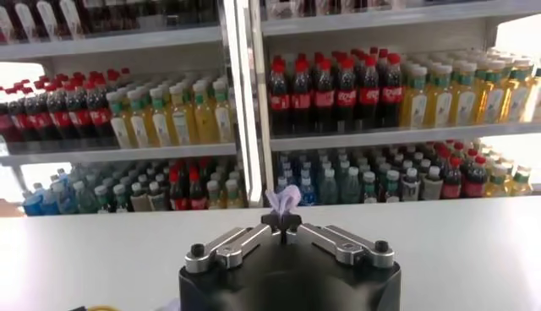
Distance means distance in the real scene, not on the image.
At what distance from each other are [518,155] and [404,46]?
0.574 metres

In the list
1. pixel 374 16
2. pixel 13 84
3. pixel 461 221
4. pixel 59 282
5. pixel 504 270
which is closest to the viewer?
pixel 504 270

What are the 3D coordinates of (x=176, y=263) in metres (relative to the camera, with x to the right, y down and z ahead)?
(-0.114, 0.122, 0.326)

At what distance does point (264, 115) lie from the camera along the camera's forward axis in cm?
85.7

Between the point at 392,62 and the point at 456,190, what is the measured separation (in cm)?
48.0

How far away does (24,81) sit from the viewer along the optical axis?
41.11 inches

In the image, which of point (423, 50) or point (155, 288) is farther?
point (423, 50)

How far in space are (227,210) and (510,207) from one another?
1.280 feet

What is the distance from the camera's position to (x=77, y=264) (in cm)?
33.6

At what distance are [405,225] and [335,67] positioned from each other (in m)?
0.649

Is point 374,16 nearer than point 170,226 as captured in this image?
No

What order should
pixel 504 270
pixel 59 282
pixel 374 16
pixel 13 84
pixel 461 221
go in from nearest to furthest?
pixel 504 270 → pixel 59 282 → pixel 461 221 → pixel 374 16 → pixel 13 84

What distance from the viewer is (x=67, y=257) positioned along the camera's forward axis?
0.349 m

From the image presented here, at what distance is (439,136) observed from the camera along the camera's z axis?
34.53 inches

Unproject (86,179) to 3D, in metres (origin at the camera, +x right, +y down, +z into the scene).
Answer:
(-0.734, 0.081, 1.090)

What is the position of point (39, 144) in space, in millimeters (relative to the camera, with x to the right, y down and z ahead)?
(-841, -50, 995)

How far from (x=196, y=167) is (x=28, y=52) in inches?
25.14

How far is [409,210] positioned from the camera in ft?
1.262

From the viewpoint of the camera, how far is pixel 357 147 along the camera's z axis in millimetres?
1164

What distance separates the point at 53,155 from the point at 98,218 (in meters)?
0.757

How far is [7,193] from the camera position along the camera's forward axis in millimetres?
1903

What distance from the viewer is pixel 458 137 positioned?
0.873 meters

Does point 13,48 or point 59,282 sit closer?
point 59,282
